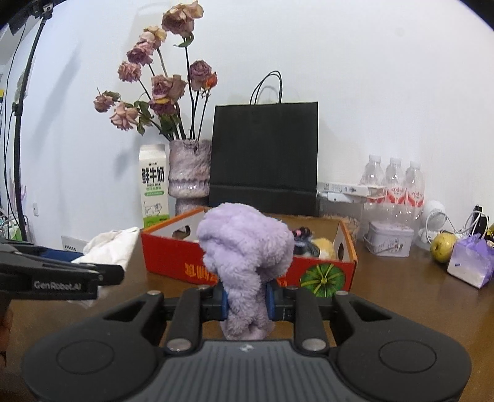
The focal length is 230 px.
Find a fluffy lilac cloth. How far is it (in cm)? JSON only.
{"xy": [247, 247], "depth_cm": 10.0}
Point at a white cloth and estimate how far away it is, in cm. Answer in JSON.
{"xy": [110, 247], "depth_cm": 19.5}
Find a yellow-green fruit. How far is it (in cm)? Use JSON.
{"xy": [443, 243], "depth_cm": 36.8}
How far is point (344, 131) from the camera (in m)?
0.53
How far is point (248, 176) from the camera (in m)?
0.52
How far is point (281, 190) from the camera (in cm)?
49.9
